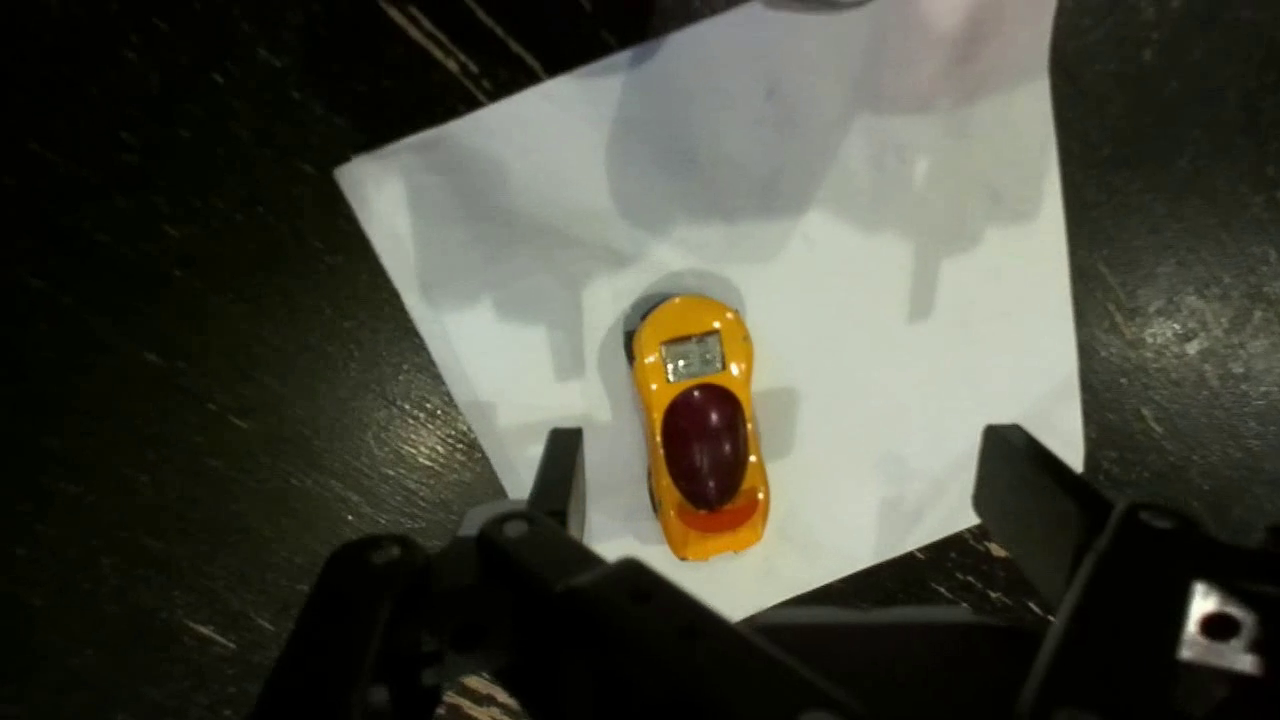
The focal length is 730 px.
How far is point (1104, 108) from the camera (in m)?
0.188
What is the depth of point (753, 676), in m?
0.075
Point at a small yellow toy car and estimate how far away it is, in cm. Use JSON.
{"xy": [705, 431], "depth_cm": 18.3}
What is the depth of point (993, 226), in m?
0.195
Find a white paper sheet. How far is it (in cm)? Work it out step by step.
Position in the image: (900, 300)
Endpoints: (467, 419), (1060, 184)
Size in pixels = sqrt((1060 - 467)^2 + (419 - 184)^2) = 638 px
Physical size: about 16.7 cm
Distance = focal length * physical size / size in pixels = 730 * 16.7 / 638 = 19.1 cm
